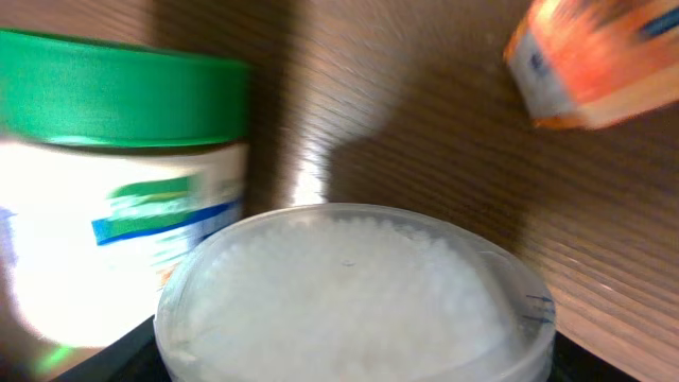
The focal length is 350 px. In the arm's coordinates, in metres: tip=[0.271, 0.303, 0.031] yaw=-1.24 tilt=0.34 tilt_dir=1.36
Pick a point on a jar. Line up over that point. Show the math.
Jar: pixel (123, 148)
Spot straight below the gripper: (368, 253)
Error right in the image ~ -0.049 m
Error up in the image ~ 0.046 m
Image right, in the arm's axes = (cos(yaw), sin(yaw)) = (cos(-1.24), sin(-1.24)) = (0.325, -0.946)
Image up, in the arm's axes = (-sin(yaw), cos(yaw)) = (0.946, 0.325)
Move = error right * image right + error up * image up = -0.049 * (0.325, -0.946) + 0.046 * (0.946, 0.325) = (0.028, 0.061) m
New position = tip + move = (0.271, 0.303) + (0.028, 0.061) = (0.299, 0.364) m
Distance to move = sqrt(0.028**2 + 0.061**2) = 0.067 m
Lined up before moving (within 0.02 m)? 0.067 >= 0.02, so no
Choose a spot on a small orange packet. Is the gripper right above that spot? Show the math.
Small orange packet: pixel (592, 49)
Spot straight below the gripper: (368, 253)
Error right in the image ~ 0.046 m
Error up in the image ~ 0.066 m
Image right, in the arm's axes = (cos(yaw), sin(yaw)) = (cos(-1.24), sin(-1.24)) = (0.325, -0.946)
Image up, in the arm's axes = (-sin(yaw), cos(yaw)) = (0.946, 0.325)
Move = error right * image right + error up * image up = 0.046 * (0.325, -0.946) + 0.066 * (0.946, 0.325) = (0.077, -0.022) m
New position = tip + move = (0.271, 0.303) + (0.077, -0.022) = (0.348, 0.281) m
Distance to move = sqrt(0.077**2 + (-0.022)**2) = 0.080 m
Lined up (within 0.02 m)? 0.080 >= 0.02, so no
